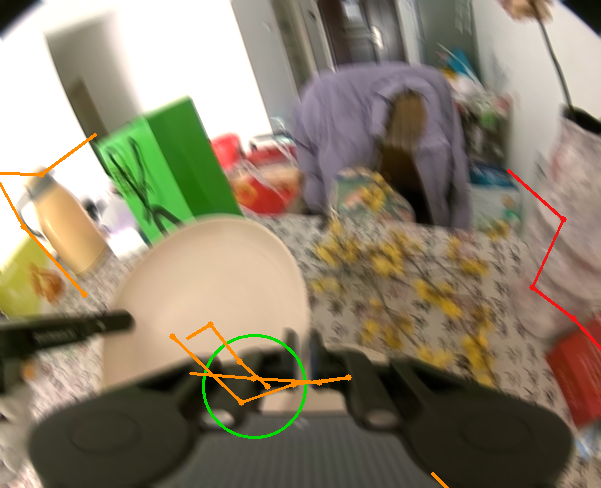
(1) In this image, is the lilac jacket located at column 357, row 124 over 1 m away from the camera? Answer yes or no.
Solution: no
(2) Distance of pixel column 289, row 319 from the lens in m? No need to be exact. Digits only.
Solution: 0.18
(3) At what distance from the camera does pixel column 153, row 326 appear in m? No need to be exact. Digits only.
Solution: 0.22
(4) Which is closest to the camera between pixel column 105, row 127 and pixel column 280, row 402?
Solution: pixel column 280, row 402
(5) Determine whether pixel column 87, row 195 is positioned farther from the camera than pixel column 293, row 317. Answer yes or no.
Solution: yes
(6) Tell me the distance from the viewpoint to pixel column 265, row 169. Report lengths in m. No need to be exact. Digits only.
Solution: 1.31
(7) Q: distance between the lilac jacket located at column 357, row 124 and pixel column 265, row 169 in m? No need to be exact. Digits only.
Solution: 0.60
